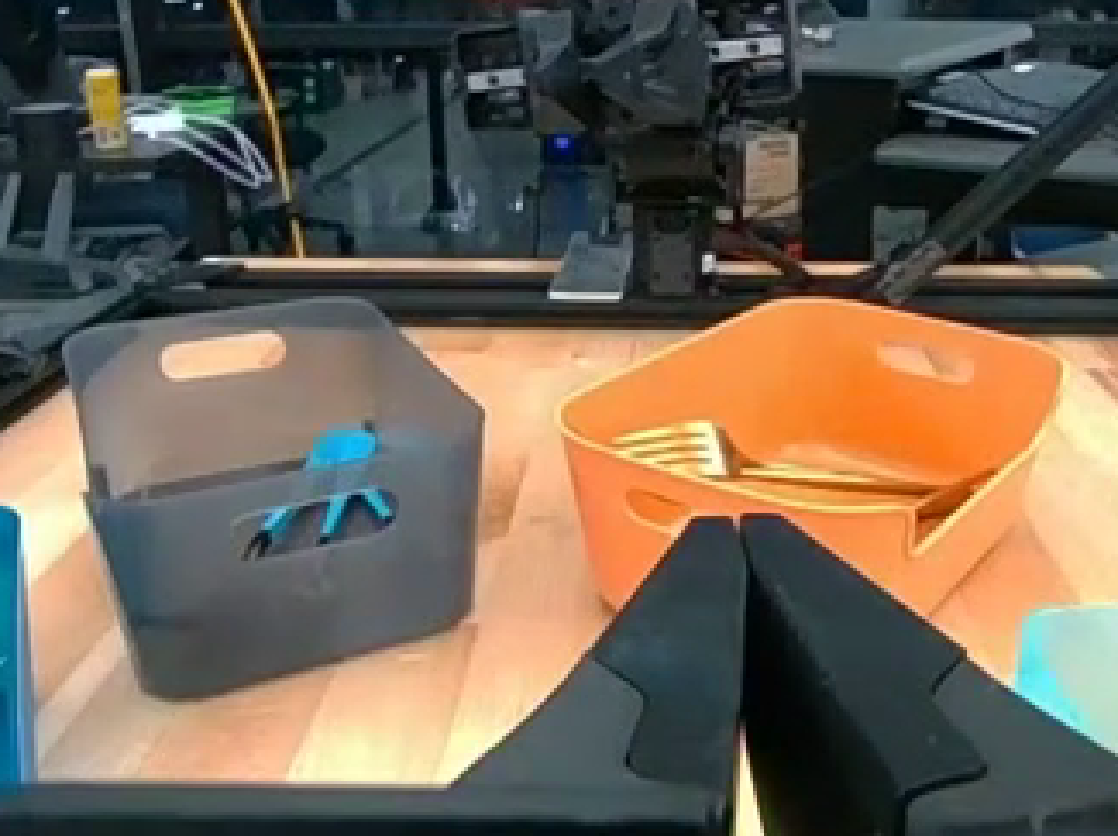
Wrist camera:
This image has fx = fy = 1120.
Given the grey bin at pixel <197, 438>, is the orange bin at pixel <847, 387> left or right of it in the image?
Right.
Does the grey bin at pixel <197, 438> have a width below 30 cm? (Y/N)
Y.
